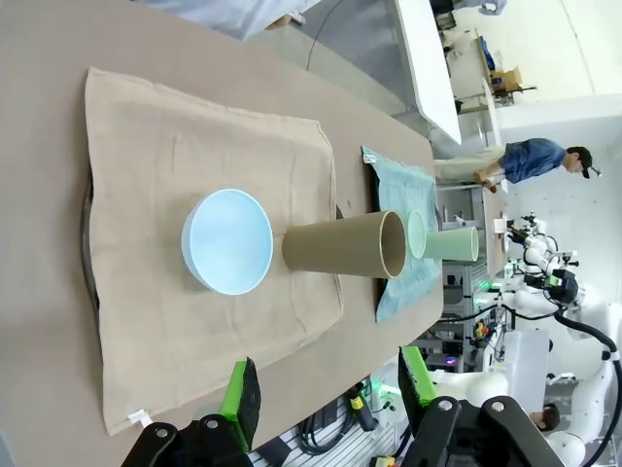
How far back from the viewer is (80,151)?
296mm

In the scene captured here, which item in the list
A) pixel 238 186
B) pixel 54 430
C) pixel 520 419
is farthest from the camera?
pixel 238 186

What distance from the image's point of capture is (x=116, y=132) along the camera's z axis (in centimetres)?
32.5

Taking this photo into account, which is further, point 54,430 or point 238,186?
point 238,186

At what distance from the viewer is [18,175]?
0.787 feet

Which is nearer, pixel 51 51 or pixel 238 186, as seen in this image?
pixel 51 51

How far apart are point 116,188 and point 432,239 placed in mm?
744

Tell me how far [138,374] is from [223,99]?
1.253 feet

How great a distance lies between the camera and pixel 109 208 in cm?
32.2

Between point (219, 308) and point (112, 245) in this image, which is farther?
point (219, 308)

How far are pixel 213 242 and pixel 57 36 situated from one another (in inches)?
11.62

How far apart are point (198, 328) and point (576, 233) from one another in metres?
4.419

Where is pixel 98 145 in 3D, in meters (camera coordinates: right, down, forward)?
(-0.211, -0.097, 0.307)

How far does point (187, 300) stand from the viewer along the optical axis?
1.303 feet

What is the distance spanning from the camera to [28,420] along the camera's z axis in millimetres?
226

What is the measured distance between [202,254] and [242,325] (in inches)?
5.75

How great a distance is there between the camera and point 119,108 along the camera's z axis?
1.077ft

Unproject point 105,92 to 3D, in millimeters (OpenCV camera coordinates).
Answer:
(-214, -158, 312)

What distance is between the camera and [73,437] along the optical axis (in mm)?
265

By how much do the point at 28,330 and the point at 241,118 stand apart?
392 mm

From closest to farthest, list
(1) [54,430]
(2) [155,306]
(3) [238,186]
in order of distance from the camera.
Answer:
(1) [54,430]
(2) [155,306]
(3) [238,186]

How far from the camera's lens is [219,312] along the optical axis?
0.442m

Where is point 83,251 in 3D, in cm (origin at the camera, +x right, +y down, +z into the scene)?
(-21.9, 1.1, 30.0)
